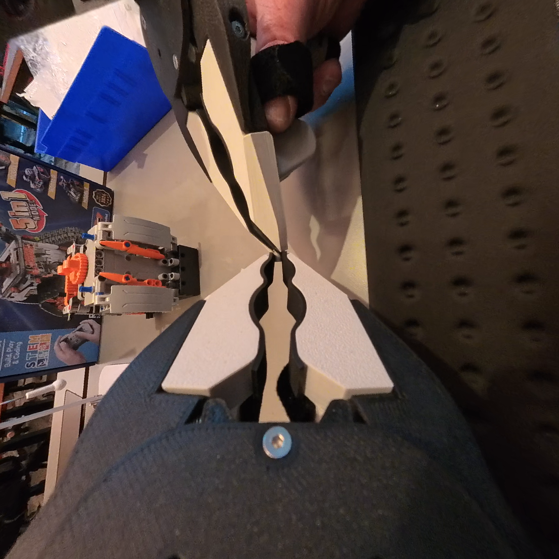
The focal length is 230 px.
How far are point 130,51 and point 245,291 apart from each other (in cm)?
35.2

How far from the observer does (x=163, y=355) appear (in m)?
0.072

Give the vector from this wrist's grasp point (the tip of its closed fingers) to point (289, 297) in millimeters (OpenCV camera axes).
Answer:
(4, 24, -45)

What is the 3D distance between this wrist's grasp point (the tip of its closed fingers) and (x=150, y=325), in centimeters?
26.2

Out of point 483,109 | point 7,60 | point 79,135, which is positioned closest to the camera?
point 483,109

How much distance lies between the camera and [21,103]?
3218mm

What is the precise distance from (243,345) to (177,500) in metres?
0.039

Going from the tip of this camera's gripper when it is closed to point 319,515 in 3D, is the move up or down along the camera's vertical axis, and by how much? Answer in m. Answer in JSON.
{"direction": "down", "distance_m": 0.056}

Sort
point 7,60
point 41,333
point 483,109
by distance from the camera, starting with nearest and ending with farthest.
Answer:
point 483,109
point 41,333
point 7,60

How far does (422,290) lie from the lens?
0.131m

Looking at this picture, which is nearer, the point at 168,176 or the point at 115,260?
the point at 115,260

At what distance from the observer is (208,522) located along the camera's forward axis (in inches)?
1.55

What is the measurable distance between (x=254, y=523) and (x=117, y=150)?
54.4cm

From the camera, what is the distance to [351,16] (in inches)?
5.52

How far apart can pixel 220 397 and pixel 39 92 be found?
0.605m

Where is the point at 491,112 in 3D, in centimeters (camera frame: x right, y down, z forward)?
(11.1, -8.7, 12.2)

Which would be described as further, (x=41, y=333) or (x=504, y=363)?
(x=41, y=333)

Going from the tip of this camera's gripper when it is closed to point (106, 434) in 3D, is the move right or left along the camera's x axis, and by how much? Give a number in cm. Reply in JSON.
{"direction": "left", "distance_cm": 4.0}

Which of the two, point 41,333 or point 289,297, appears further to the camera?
point 41,333

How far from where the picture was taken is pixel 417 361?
71 mm

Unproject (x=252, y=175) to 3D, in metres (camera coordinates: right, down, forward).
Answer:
(-0.014, -0.054, 0.121)

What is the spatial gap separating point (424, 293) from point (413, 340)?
0.027 m

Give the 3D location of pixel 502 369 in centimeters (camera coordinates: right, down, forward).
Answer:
(10.4, 4.2, 11.0)

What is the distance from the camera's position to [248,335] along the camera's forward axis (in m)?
0.079

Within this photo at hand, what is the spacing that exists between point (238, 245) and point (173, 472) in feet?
0.701

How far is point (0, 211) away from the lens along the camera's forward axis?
319 millimetres

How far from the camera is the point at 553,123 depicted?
0.359 feet
